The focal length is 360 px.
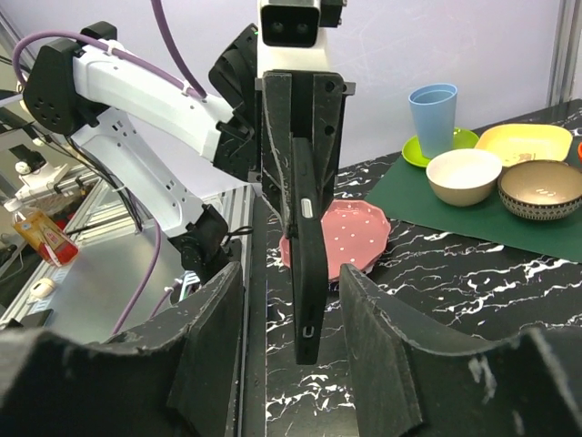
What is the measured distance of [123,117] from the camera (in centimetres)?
47.7

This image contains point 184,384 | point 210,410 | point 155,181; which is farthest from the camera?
point 155,181

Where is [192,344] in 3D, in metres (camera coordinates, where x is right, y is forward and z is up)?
(-0.022, 0.077, -0.026)

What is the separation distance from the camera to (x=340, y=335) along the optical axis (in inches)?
19.55

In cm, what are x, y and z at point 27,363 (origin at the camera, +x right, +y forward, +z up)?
(-2.6, 3.5, -1.4)

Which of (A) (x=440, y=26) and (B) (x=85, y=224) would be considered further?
(B) (x=85, y=224)

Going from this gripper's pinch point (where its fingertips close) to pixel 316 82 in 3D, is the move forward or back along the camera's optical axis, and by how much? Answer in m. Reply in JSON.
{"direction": "forward", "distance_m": 0.113}

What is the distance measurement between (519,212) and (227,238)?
50.9cm

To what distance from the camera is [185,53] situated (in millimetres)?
696

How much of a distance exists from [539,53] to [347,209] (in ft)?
1.728

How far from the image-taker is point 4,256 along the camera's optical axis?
7.933 feet

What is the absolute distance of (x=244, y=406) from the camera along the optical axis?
1.514ft

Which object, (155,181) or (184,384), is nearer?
(184,384)

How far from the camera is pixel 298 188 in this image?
7.95 inches

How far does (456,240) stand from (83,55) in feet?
1.834

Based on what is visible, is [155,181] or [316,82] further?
[155,181]

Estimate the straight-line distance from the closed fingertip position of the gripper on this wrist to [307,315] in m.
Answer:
0.029

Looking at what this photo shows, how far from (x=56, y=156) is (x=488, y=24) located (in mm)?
1441

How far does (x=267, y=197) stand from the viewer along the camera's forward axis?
0.964 ft

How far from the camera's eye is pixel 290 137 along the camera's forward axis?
0.263 metres

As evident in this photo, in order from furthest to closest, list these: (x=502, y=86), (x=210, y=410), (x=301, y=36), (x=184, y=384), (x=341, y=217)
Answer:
1. (x=502, y=86)
2. (x=341, y=217)
3. (x=301, y=36)
4. (x=210, y=410)
5. (x=184, y=384)

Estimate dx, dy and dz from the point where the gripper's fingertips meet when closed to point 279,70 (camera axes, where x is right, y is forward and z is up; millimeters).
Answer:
(-10, 121, 135)

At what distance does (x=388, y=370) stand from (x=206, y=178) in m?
0.859

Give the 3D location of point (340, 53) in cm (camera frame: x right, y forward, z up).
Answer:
(9.3, 71.7, 34.2)

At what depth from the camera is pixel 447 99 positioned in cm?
63.7

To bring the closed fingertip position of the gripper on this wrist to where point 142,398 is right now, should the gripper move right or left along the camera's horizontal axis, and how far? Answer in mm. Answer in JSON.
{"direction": "left", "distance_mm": 22}

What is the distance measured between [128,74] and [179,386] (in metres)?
0.408
